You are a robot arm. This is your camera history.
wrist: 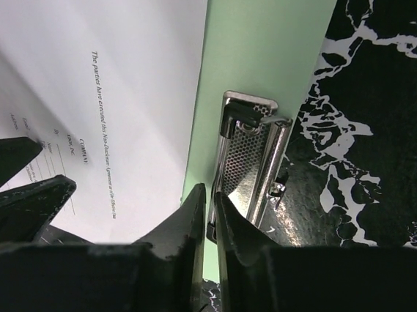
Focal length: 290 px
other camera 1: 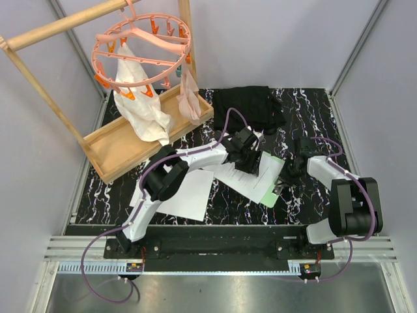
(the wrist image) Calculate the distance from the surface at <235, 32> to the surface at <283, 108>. 3.3 centimeters
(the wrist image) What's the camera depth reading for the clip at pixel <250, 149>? 11.7 centimeters
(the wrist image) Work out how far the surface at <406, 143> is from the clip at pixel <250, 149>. 6.0 centimeters
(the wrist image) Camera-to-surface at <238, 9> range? 9.5 centimeters
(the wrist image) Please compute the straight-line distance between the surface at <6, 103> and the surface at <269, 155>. 15.6 centimeters
